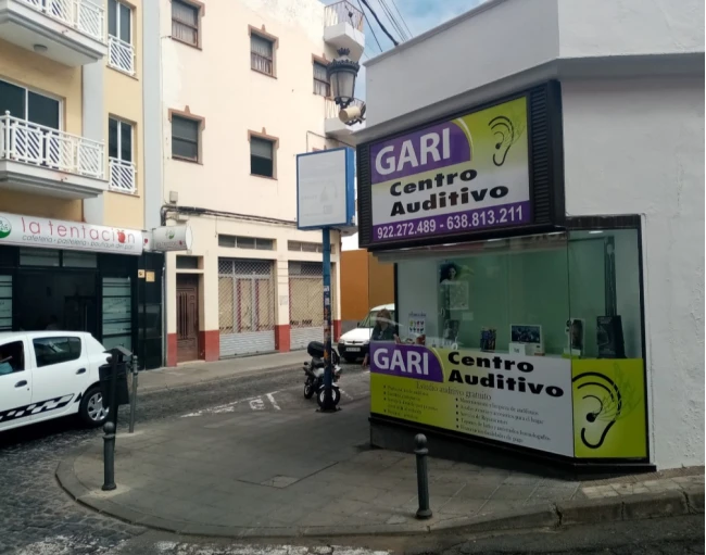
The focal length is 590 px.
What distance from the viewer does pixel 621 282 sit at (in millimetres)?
6305

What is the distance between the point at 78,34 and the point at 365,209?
10.1 metres

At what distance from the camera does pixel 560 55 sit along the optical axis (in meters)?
6.04

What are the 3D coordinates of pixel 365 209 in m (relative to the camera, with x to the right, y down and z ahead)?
(0.17, -0.93, 8.07)

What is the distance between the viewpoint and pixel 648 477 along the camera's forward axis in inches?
225

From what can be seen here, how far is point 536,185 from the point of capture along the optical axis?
6168 millimetres

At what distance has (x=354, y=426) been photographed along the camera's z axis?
938cm

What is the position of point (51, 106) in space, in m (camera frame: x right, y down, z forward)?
(-7.35, -4.16, 14.46)

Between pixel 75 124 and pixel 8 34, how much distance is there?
95.9 inches

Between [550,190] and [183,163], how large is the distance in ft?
47.0

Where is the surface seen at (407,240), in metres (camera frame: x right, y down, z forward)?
(0.69, -0.47, 7.48)

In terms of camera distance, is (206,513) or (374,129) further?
(374,129)

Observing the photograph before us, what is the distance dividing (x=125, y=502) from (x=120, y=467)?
141 centimetres

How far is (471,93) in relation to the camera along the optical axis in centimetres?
672

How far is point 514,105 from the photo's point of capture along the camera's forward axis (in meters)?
6.38

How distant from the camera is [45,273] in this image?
14.3 meters

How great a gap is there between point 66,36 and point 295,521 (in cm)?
1275

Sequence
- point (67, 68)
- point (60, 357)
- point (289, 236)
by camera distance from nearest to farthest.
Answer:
point (60, 357) → point (67, 68) → point (289, 236)

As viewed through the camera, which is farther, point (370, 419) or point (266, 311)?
point (266, 311)

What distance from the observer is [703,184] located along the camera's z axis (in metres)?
5.88

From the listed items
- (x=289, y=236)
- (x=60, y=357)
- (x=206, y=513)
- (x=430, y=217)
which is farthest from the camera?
(x=289, y=236)

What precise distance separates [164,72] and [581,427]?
16.1 metres

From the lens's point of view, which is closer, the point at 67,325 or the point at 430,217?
the point at 430,217
